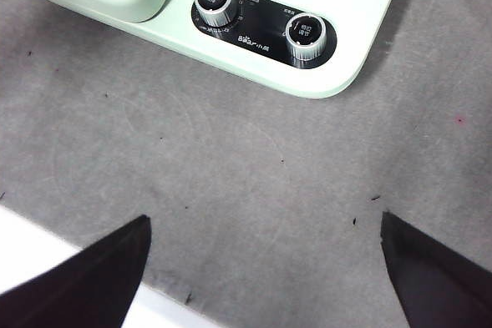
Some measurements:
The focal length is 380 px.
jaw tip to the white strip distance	0.346 meters.
